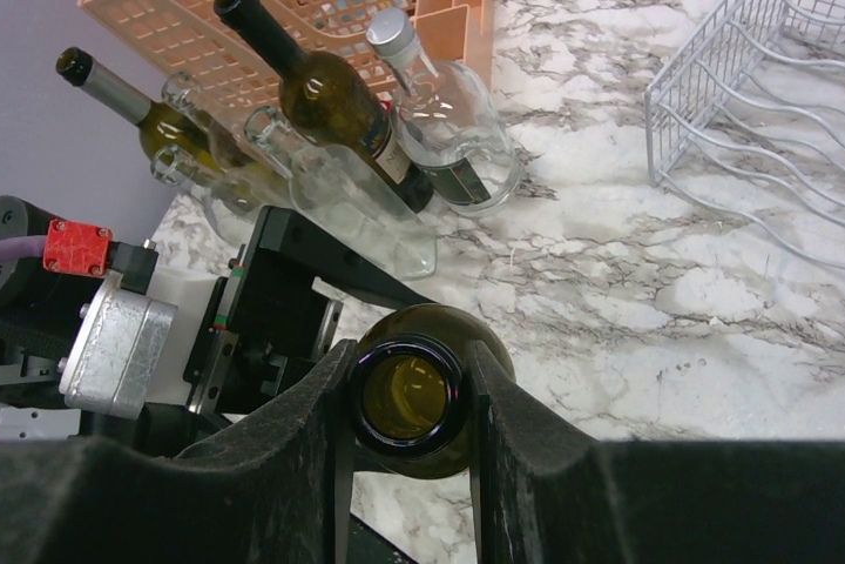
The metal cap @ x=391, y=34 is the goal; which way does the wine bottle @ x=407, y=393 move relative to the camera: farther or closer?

farther

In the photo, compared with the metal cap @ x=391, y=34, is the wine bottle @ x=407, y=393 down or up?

down

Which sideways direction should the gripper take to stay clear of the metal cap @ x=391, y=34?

right

